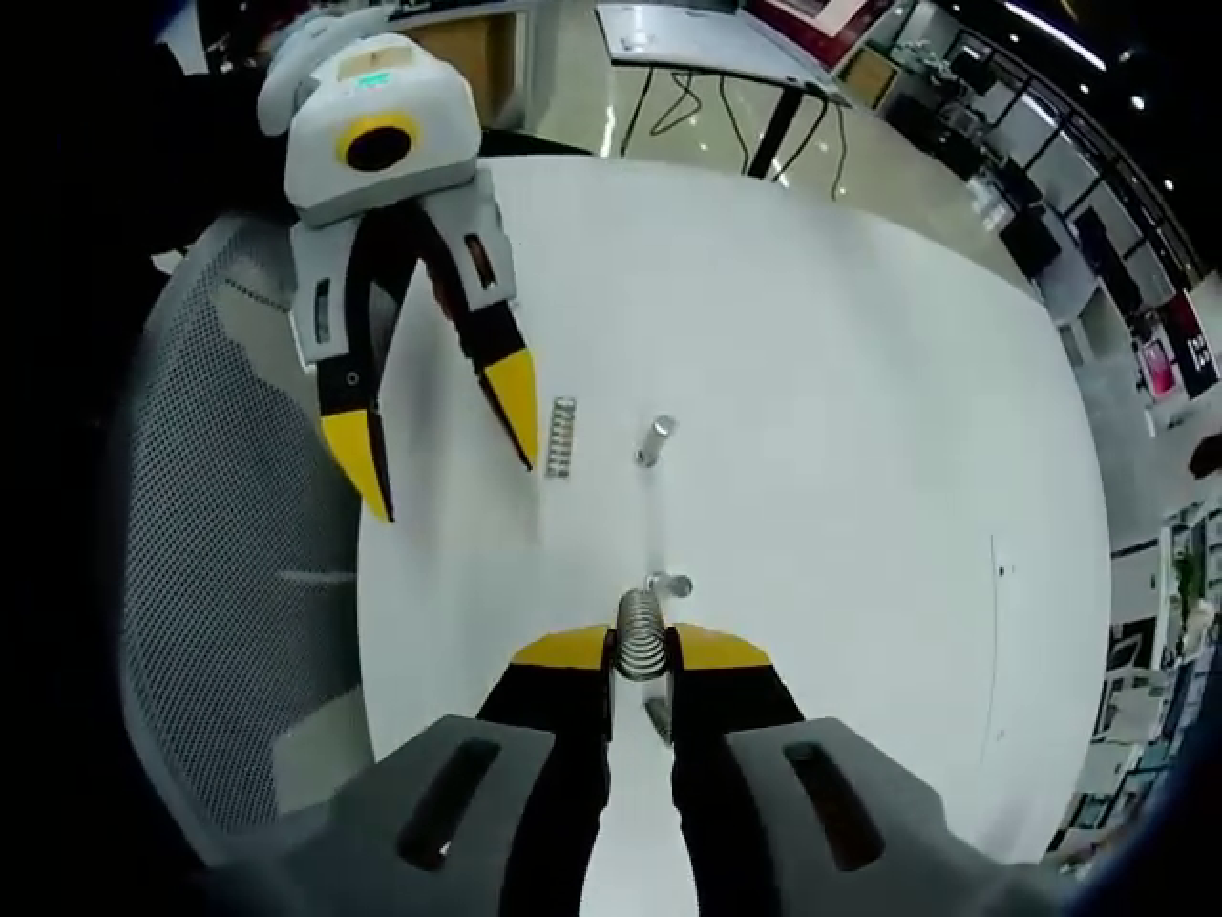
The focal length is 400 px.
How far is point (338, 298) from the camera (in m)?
0.119
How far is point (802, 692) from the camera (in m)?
0.229
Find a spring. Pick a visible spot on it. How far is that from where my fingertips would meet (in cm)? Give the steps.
Where the fingertips would meet: at (638, 638), depth ≈ 12.5 cm
Spring: at (566, 405), depth ≈ 26.9 cm
Ahead = object depth − fingertip depth = 26.9 − 12.5 = 14.4 cm
Right of the fingertips ≈ -4.5 cm
Down from the fingertips ≈ -9.4 cm
Total distance = √(ahead² + right² + down²) = √(14.4² + (-4.5)² + (-9.4)²) = 17.8 cm
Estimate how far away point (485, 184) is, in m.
0.137
